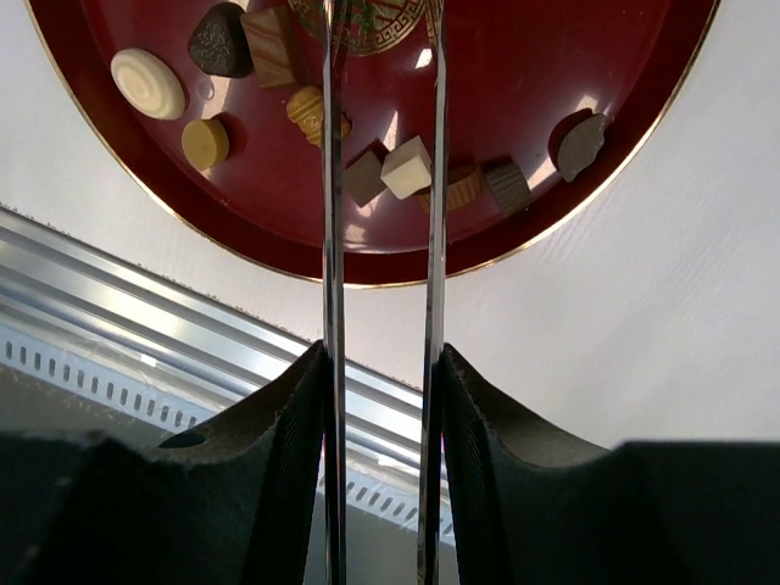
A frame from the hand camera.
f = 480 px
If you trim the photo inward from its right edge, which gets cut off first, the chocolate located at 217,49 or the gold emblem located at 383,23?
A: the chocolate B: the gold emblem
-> B
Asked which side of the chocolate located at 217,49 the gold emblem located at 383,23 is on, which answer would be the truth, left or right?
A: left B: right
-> B
